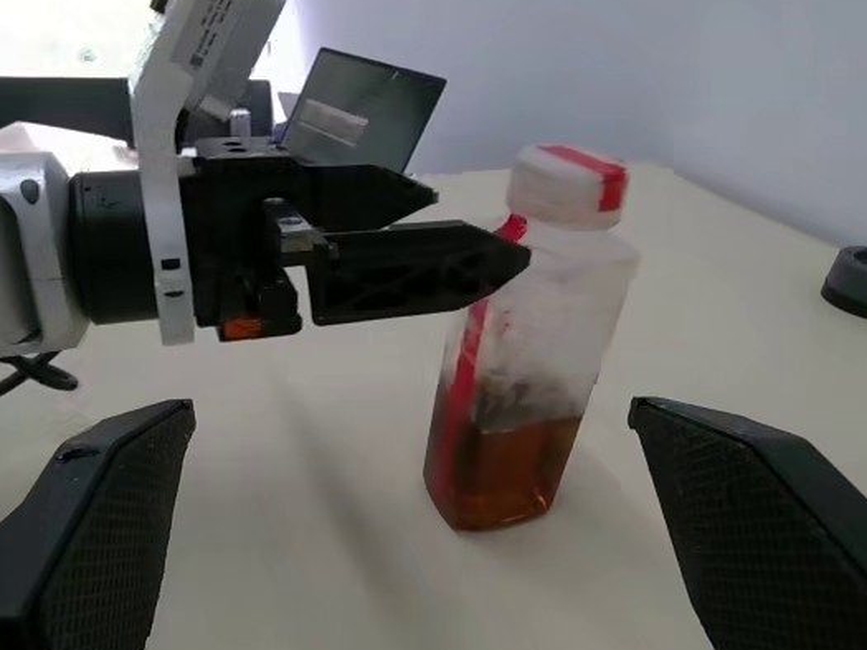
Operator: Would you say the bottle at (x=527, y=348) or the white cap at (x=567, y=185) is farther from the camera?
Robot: bottle
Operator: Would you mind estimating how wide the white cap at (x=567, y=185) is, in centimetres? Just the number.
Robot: 3.5
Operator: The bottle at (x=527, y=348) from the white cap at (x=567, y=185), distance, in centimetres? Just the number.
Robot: 5.8
